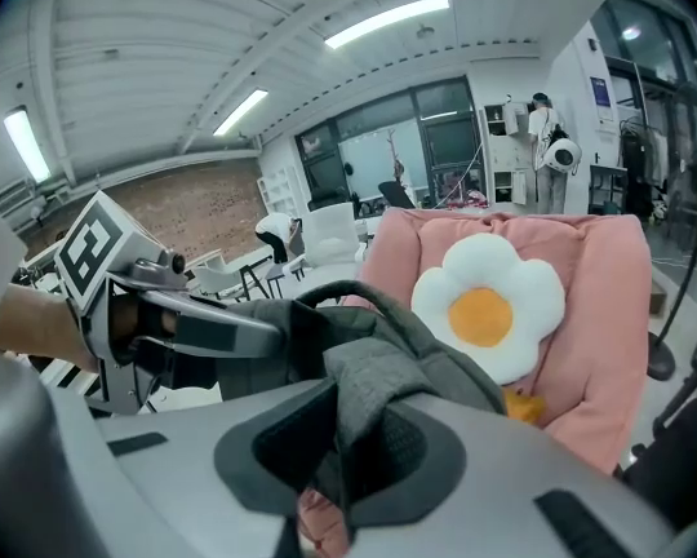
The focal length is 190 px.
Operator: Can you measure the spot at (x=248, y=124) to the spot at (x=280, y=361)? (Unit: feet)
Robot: 15.3 ft
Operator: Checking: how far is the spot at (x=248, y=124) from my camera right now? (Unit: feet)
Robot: 9.9 ft
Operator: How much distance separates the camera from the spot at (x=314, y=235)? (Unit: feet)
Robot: 5.2 ft
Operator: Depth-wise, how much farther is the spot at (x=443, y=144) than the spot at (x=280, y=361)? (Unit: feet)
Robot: 8.8 ft
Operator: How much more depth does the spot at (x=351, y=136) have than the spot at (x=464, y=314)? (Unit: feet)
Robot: 9.9 ft
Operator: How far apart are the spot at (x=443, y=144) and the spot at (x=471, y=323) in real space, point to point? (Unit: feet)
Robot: 12.3 ft
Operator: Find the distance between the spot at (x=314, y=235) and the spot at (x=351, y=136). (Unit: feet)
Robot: 10.2 ft
